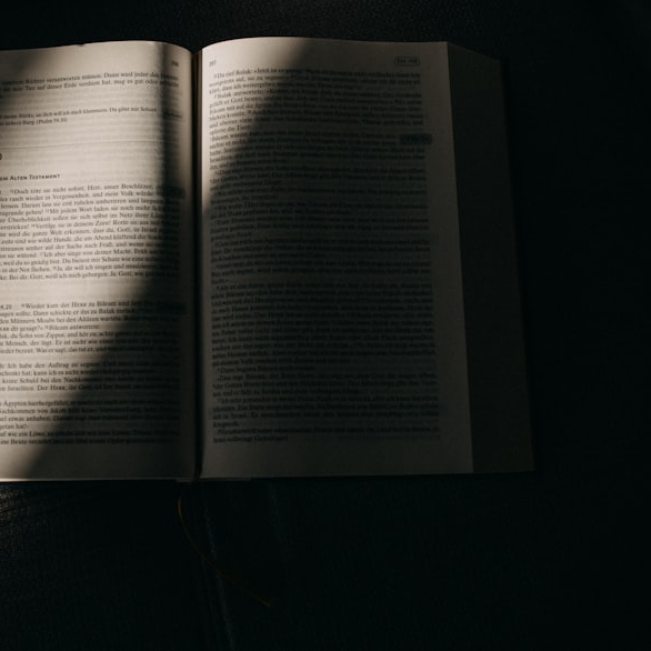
Q1. depth from camera for the open book at pixel <206, 264>
A1. Approximately 491 mm.

Q2. I want to know how far the right page at pixel <333, 258> is from the camera.
A2. Roughly 491 mm from the viewpoint.

Q3. Give me the depth of the left page at pixel <46, 269>.
A3. I'd estimate 490 mm.

